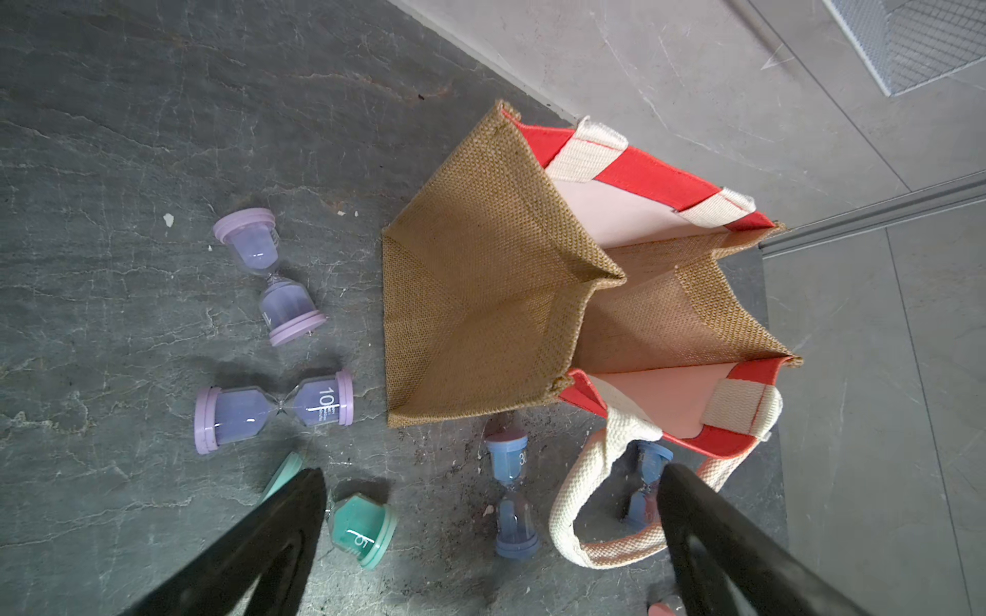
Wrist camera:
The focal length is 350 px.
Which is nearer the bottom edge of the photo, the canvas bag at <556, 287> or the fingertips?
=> the fingertips
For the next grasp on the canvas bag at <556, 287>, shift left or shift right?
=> right
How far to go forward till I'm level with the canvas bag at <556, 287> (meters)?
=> around 0.106 m
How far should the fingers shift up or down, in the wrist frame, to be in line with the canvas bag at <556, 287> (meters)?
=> 0.007 m up
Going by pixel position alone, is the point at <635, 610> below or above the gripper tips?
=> below
